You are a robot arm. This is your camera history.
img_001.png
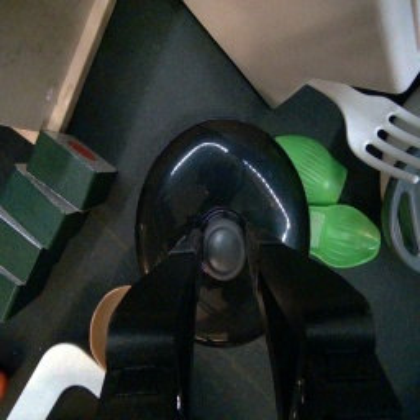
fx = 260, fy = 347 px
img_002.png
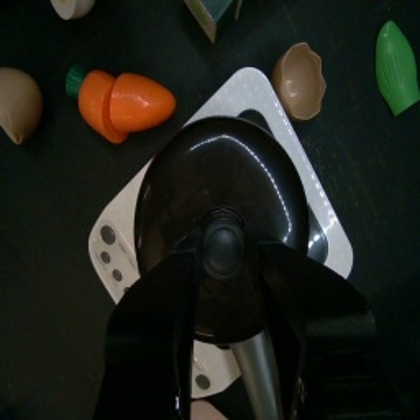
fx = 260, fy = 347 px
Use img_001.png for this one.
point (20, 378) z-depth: 18.8 centimeters
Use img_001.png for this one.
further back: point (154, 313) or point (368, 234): point (368, 234)
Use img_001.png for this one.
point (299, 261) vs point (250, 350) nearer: point (299, 261)
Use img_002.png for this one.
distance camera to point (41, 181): 23.7 centimeters
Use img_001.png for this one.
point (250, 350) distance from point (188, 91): 15.2 centimeters
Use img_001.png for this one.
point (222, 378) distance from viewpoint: 18.7 centimeters
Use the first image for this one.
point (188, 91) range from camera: 19.7 centimeters
